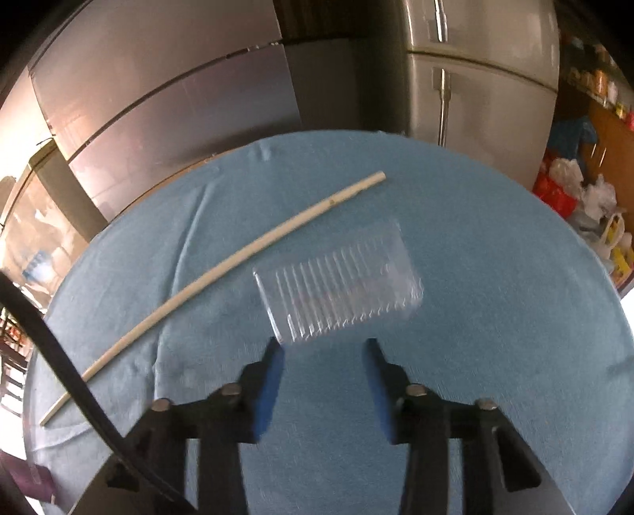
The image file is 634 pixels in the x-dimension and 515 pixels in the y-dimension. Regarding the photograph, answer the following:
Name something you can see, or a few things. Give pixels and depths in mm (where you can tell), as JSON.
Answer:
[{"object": "stick", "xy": [222, 269], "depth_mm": 189}, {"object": "steel fridge", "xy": [476, 79]}, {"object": "clear ribbed plastic tray", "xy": [337, 285]}]

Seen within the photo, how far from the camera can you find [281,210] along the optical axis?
22.4 cm

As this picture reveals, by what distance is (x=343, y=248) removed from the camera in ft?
0.604

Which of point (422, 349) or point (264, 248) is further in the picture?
point (264, 248)

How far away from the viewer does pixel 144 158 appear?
1.240ft

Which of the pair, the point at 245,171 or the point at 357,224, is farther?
the point at 245,171

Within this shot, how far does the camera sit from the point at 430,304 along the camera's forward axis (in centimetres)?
14.6

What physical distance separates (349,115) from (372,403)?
116.4 cm

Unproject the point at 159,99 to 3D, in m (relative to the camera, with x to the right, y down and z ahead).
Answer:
(-0.305, -0.336, 0.288)

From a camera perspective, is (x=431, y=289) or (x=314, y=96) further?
(x=314, y=96)

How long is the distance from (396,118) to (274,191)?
0.488m

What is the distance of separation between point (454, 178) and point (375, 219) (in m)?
0.116

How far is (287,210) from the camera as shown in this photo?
0.730ft

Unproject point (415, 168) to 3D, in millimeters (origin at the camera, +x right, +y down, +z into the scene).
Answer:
(103, -118, 234)

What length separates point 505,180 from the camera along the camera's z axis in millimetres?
210

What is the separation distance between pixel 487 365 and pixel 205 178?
382mm

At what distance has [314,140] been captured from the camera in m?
0.310

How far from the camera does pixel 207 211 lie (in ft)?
0.823
